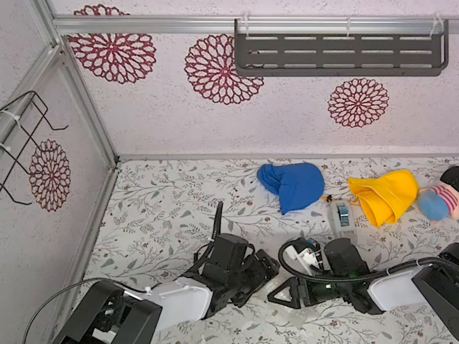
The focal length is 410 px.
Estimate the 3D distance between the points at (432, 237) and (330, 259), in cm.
38.4
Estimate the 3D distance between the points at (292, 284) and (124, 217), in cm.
52.7
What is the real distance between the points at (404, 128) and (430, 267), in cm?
72.2
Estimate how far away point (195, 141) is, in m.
1.233
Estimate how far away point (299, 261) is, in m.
0.890
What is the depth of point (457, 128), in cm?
121.6
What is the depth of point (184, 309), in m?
0.609
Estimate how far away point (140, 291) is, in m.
0.535
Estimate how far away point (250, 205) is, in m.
1.124
